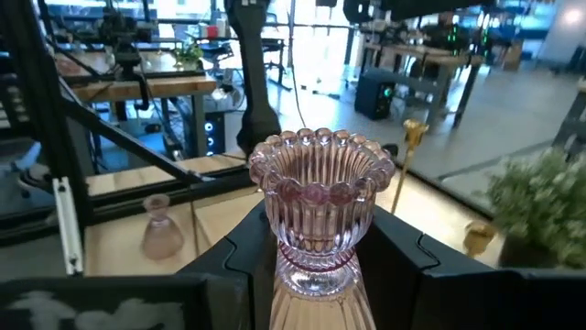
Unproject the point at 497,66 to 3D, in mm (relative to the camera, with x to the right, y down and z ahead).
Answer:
(3255, -1515, 4636)

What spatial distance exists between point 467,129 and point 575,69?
7.340ft

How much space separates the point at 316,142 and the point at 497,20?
5.337 m

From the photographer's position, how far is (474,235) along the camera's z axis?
34.6cm

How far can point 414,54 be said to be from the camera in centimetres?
322.5

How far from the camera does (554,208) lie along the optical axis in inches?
15.57

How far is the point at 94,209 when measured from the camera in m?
0.553

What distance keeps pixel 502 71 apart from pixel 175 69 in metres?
5.144

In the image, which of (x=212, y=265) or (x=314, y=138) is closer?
(x=212, y=265)

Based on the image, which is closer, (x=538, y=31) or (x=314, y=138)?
(x=314, y=138)

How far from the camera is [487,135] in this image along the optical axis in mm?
3266

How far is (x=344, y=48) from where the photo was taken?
470.2 cm

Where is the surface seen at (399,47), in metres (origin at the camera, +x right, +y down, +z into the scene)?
(1.261, -1.341, 3.440)

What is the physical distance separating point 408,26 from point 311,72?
181.7cm

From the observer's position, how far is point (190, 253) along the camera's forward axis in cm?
49.7

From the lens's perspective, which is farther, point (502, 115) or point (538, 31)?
point (538, 31)

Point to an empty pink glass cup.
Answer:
[320,211]

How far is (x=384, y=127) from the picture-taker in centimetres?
329.1
